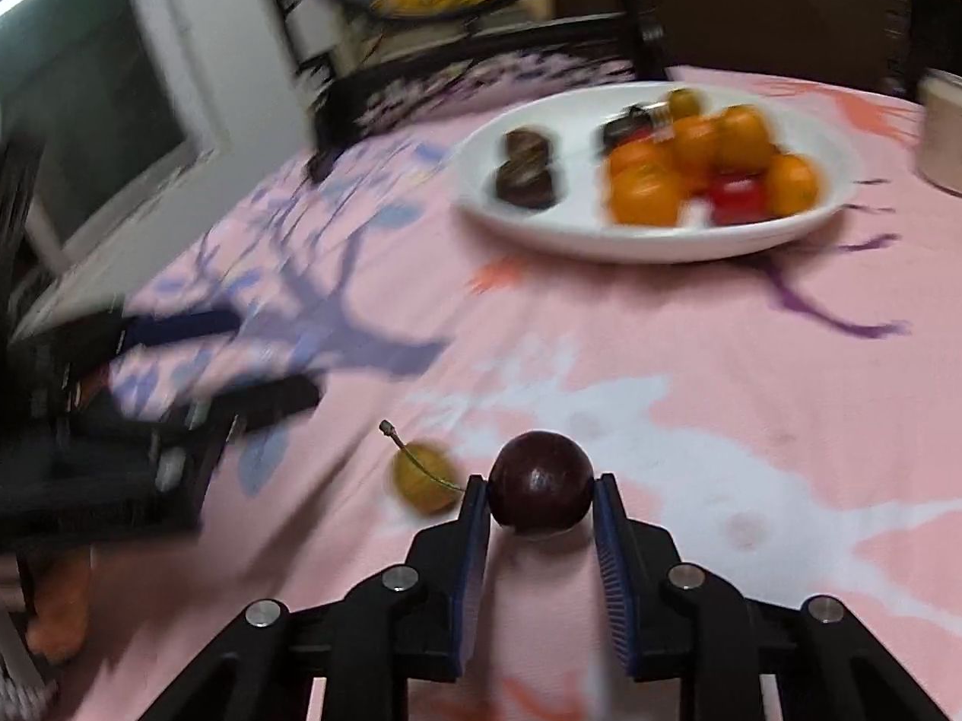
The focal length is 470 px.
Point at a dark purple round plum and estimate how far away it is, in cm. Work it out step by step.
Location: (542, 491)
Edge pixels: (488, 482), (594, 482)
Size in pixels = 594 - 488 = 106 px
True size ≈ 2.8 cm
Depth = focal length · true size / size in pixels = 470 · 2.8 / 106 = 12.4 cm
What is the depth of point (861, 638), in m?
0.056
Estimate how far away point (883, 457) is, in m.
0.133
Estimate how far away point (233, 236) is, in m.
0.386
